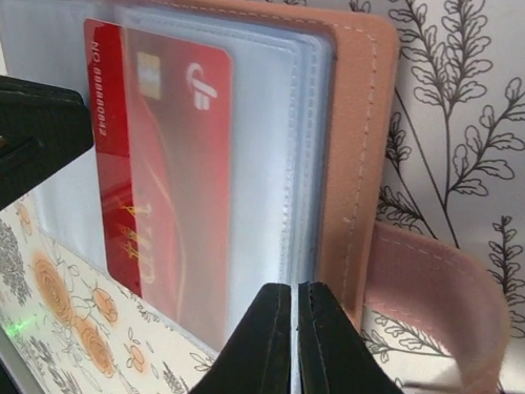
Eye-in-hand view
1. Along the approach direction, how far is the red card near 158,76 past the fingertips?
[a] 2.0 centimeters [b] 3.6 centimeters
b
2. How far must the arm move sideways so the gripper is aligned with the red card near 158,76?
[a] left by 3.6 centimeters [b] right by 3.6 centimeters
a
3. Going by the picture from the wrist, should the gripper shift up or shift down to point at the red card near 158,76?
[a] up [b] down
a
